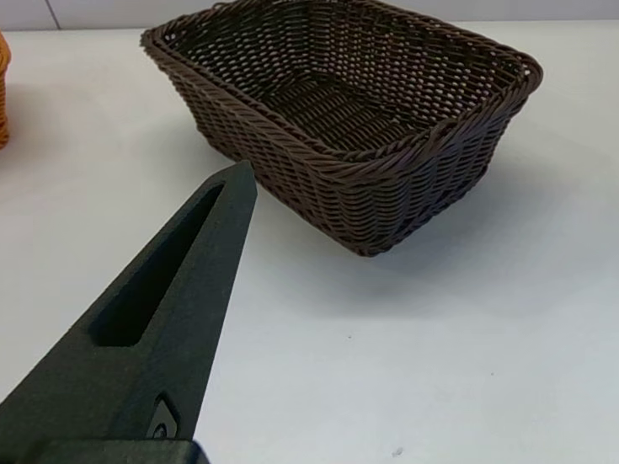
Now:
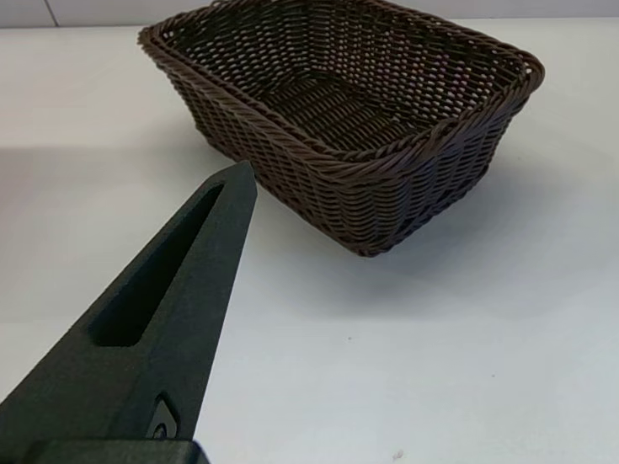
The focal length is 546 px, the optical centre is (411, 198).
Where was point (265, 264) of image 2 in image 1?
[266, 264]
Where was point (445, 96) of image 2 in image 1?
[445, 97]
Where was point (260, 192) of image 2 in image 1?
[261, 192]
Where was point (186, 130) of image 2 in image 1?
[188, 131]
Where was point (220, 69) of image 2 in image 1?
[221, 71]
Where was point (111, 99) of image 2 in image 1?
[113, 101]
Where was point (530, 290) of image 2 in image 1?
[528, 290]
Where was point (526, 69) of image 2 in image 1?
[525, 70]
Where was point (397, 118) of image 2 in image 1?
[396, 119]
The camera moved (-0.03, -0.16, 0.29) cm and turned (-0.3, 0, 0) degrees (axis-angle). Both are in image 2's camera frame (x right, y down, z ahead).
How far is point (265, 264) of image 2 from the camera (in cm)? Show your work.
Match in image 1: (266, 264)
Lens distortion: small
Without the rotation = (266, 264) rotated by (0.3, 0, 0) degrees = (266, 261)
Disparity in y = 261 - 264 = -3 px, too small to triangulate
Depth ≈ 38.3 cm
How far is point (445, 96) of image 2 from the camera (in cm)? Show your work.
Match in image 1: (445, 97)
Lens distortion: small
Without the rotation = (445, 97) rotated by (0.3, 0, 0) degrees = (445, 94)
Disparity in y = 94 - 96 = -2 px, too small to triangulate
Depth ≈ 47.1 cm
